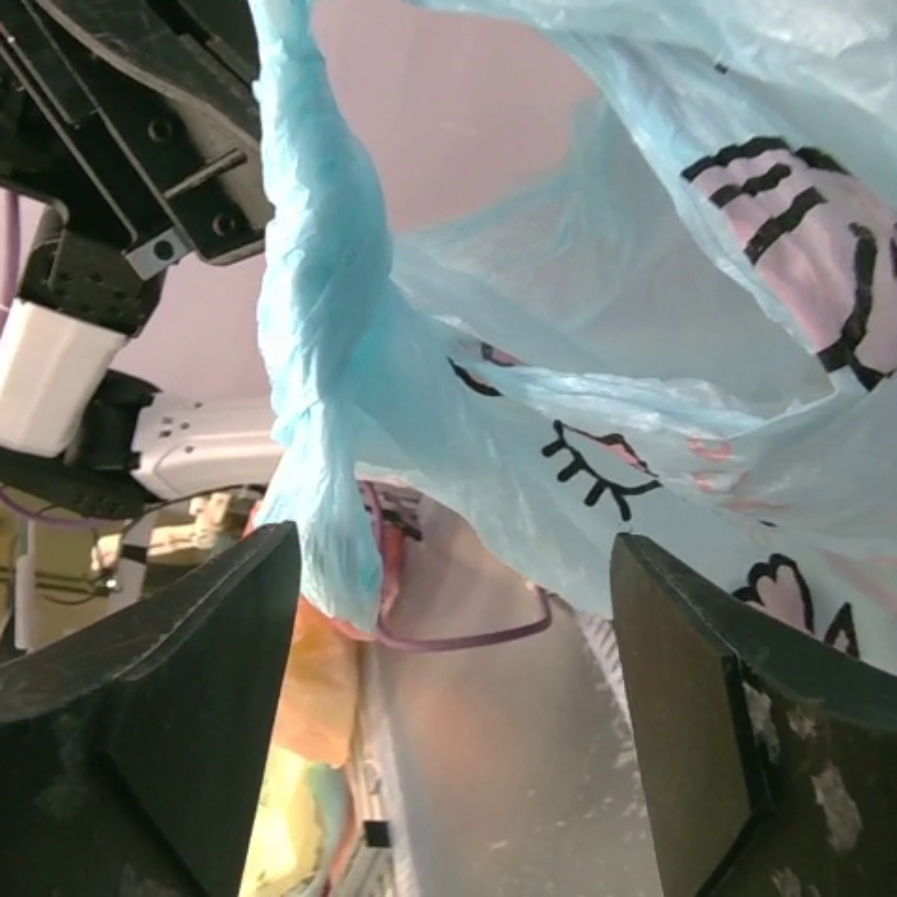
> Which direction and how far sideways to align the fingertips with the bag at (830, 344), in centimeters?
5.3 centimetres to the right.
